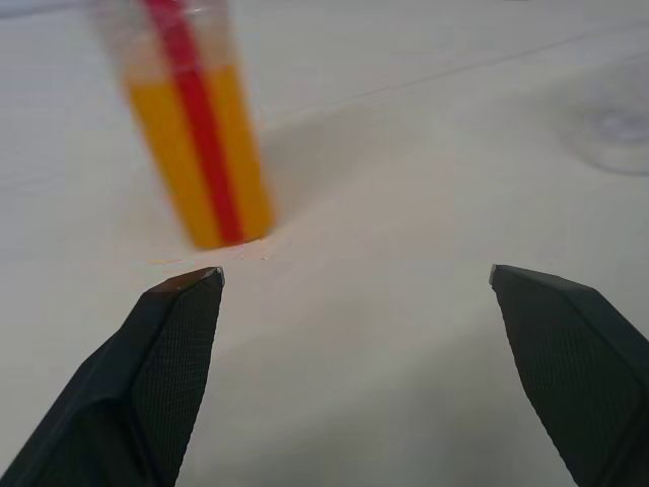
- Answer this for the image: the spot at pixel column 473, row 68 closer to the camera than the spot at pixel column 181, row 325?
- Nope.
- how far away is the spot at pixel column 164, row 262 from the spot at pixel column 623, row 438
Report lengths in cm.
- 17.6 cm.
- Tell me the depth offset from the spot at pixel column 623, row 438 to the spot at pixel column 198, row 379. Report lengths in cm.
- 2.1 cm.
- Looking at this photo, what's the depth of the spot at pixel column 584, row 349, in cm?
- 6.8 cm.
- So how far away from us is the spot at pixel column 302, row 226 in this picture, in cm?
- 20.0 cm.
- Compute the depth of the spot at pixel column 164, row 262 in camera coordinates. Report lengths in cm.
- 18.7 cm.
